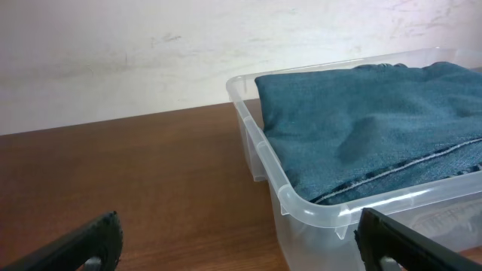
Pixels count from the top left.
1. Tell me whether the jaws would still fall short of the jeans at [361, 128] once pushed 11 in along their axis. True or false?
false
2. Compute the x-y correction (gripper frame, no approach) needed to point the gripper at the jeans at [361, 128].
It's 13 cm right and 4 cm down in the gripper's frame.
